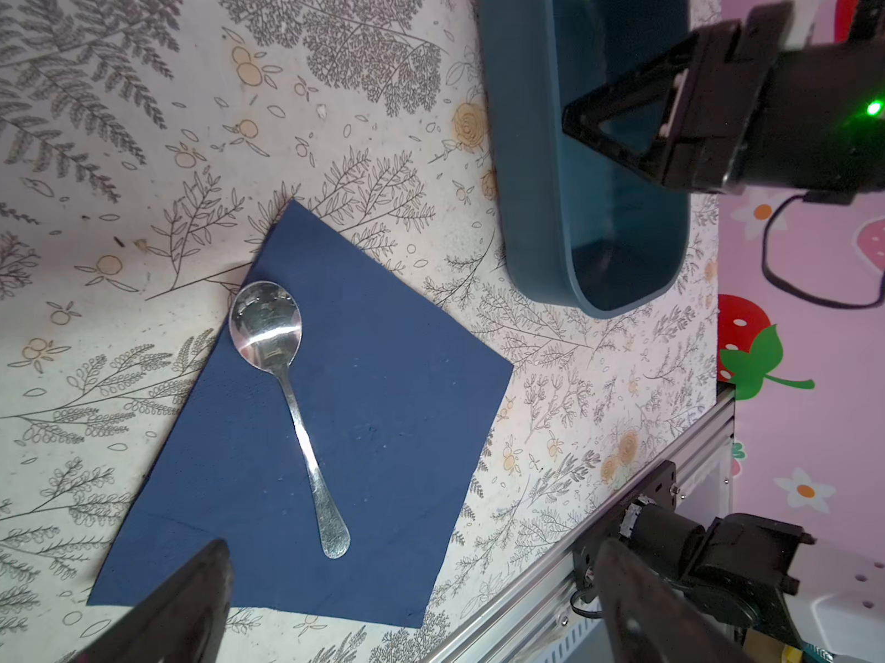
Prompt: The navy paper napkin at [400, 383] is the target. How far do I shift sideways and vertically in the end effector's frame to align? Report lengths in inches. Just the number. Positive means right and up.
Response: [-0.3, -1.7]

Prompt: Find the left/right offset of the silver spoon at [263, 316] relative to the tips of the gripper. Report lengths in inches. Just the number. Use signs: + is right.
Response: -2.9

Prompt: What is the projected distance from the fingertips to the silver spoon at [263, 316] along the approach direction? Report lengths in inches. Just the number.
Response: 4.4

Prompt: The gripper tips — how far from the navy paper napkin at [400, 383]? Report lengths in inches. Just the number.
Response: 6.1

